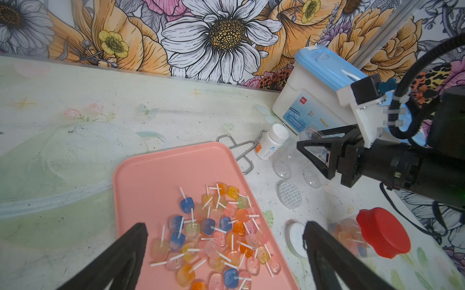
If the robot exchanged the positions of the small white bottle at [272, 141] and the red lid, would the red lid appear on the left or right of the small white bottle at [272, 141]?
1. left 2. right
1.
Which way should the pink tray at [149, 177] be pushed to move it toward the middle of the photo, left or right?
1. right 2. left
1.
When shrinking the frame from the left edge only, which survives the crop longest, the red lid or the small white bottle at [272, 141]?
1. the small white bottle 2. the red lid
2.
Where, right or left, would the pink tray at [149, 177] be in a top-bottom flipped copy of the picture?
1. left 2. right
1.
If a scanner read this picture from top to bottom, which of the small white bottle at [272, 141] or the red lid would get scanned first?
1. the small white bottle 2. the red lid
1.
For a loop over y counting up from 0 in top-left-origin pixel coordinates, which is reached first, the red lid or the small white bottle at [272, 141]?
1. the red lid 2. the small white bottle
2.
